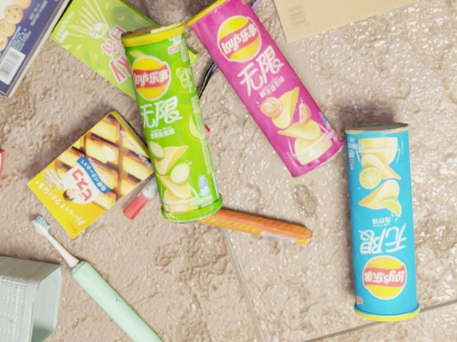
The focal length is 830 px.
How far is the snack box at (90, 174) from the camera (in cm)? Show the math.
Edge pixels: (47, 210), (138, 136)
Physical span across the view ≈ 14.0 cm
Span in pixels = √((138 − 47)² + (210 − 136)²) = 117 px
Depth = focal length × physical span / span in pixels = 830 × 14.0 / 117 = 99.3 cm
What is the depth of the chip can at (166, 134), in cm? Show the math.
Edge pixels: (153, 28), (193, 221)
Physical span across the view ≈ 21.8 cm
Span in pixels = √((193 − 153)² + (221 − 28)²) = 197 px
Depth = focal length × physical span / span in pixels = 830 × 21.8 / 197 = 91.8 cm
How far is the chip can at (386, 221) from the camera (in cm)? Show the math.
Edge pixels: (376, 125), (386, 320)
Physical span across the view ≈ 21.7 cm
Span in pixels = √((386 − 376)² + (320 − 125)²) = 195 px
Depth = focal length × physical span / span in pixels = 830 × 21.7 / 195 = 92.4 cm
